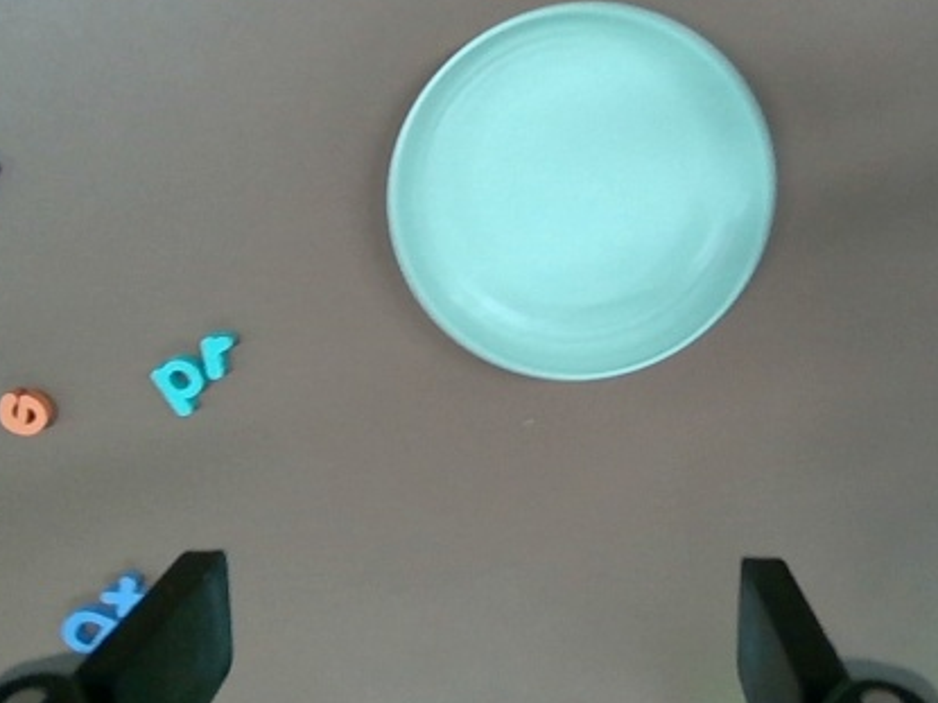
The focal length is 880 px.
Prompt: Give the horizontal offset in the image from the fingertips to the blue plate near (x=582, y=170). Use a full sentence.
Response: Relative to the jaws, the side-to-side position of the blue plate near (x=582, y=170) is 31 millimetres right.

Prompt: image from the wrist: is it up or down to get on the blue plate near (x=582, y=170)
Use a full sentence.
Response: In the gripper's camera frame, the direction toward the blue plate near (x=582, y=170) is up.

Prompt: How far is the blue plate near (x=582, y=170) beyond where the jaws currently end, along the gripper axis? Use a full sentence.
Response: Looking down the gripper's axis, the fingertips are behind the blue plate near (x=582, y=170) by 313 millimetres.

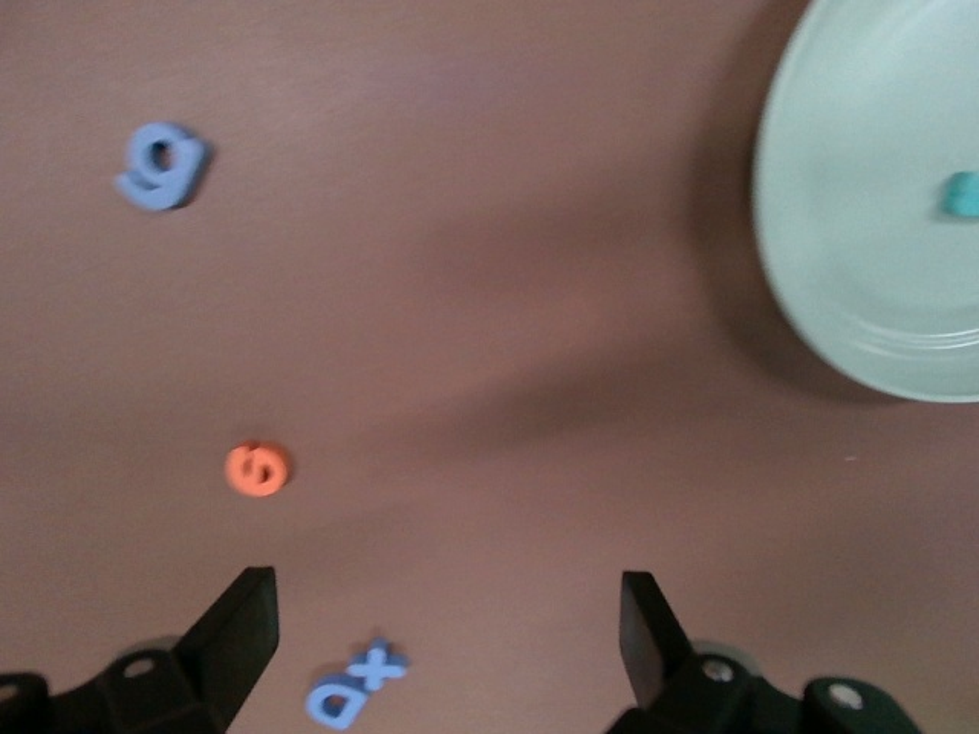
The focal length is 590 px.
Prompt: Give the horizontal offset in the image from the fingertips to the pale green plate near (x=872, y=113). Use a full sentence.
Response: Relative to the jaws, the side-to-side position of the pale green plate near (x=872, y=113) is 157 millimetres right.

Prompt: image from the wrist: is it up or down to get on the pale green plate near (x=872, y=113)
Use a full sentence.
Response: In the gripper's camera frame, the direction toward the pale green plate near (x=872, y=113) is up.

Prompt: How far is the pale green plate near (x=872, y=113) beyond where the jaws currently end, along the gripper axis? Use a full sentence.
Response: Looking down the gripper's axis, the fingertips are behind the pale green plate near (x=872, y=113) by 77 millimetres.

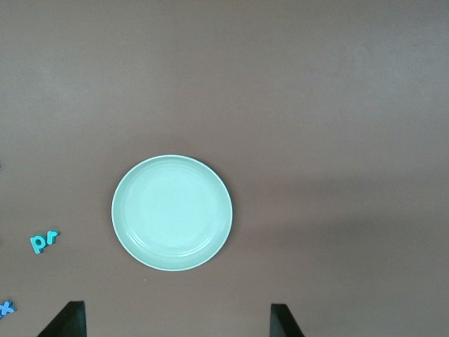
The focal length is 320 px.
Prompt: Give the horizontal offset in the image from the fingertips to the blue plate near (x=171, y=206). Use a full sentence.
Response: Relative to the jaws, the side-to-side position of the blue plate near (x=171, y=206) is 37 millimetres left.

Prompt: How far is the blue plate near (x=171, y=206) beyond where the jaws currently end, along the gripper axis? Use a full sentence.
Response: Looking down the gripper's axis, the fingertips are behind the blue plate near (x=171, y=206) by 373 millimetres.

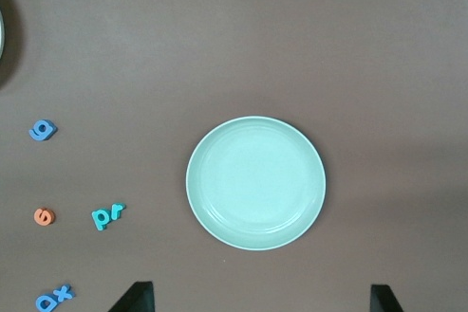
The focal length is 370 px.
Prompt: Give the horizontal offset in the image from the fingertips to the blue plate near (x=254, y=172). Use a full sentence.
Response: Relative to the jaws, the side-to-side position of the blue plate near (x=254, y=172) is 37 millimetres left.

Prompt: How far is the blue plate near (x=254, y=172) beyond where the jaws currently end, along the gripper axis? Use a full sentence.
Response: Looking down the gripper's axis, the fingertips are behind the blue plate near (x=254, y=172) by 377 millimetres.

